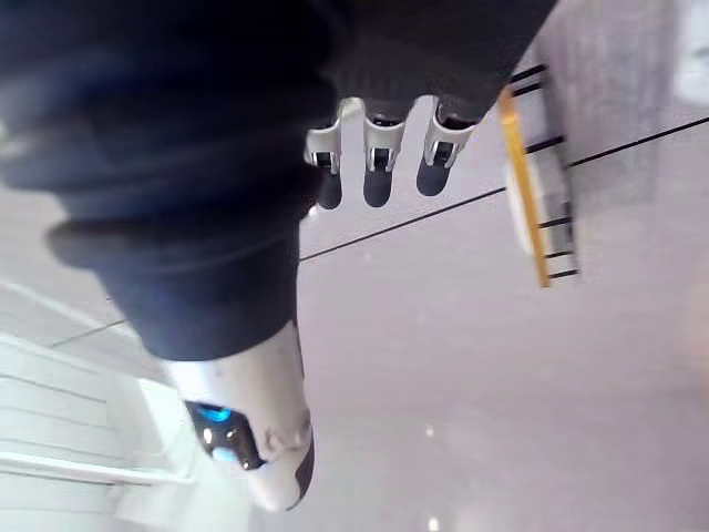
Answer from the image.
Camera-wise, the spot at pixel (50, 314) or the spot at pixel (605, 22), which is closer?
the spot at pixel (605, 22)
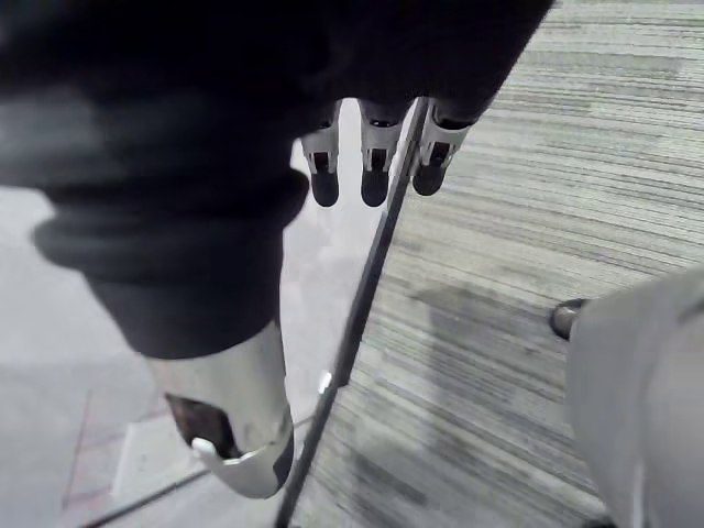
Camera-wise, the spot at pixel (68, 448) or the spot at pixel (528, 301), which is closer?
the spot at pixel (68, 448)
